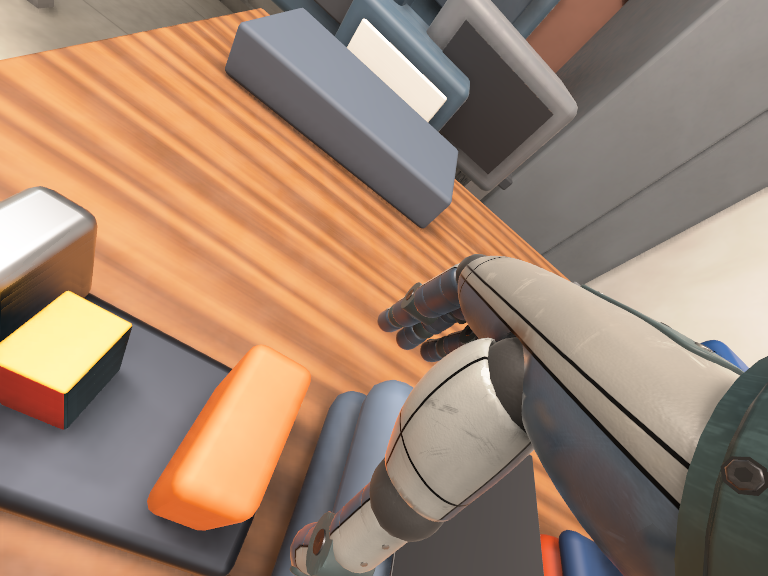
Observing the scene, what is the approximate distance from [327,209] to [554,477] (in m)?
0.54

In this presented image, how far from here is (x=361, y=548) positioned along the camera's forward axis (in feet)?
0.32

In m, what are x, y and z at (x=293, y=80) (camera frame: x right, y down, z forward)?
(-0.148, -0.340, 0.569)

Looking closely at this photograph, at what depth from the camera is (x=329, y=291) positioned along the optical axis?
1.569ft

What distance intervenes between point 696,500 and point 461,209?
0.90 meters

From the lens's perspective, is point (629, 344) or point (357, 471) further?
point (357, 471)

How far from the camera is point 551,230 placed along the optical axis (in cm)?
182.0

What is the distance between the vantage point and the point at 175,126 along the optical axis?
464 mm

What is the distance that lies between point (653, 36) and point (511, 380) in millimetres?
1934

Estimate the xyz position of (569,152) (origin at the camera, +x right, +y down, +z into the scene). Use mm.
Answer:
(828, -605, 1551)

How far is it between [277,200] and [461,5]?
0.69 m

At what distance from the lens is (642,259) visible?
5.837 ft

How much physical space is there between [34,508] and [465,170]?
3.583 ft

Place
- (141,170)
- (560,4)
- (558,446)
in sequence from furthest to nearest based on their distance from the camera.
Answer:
1. (560,4)
2. (141,170)
3. (558,446)

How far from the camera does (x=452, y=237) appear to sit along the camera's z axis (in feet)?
2.57

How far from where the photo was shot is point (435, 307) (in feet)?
0.50

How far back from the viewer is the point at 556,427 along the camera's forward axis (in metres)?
0.06

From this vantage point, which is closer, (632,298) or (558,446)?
(558,446)

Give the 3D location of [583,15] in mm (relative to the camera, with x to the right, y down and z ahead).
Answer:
(1118, -1527, 1948)

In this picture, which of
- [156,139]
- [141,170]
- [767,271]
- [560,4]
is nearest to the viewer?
[141,170]

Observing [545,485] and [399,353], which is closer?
[399,353]

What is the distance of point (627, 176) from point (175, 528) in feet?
6.36

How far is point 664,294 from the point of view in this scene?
5.179 ft
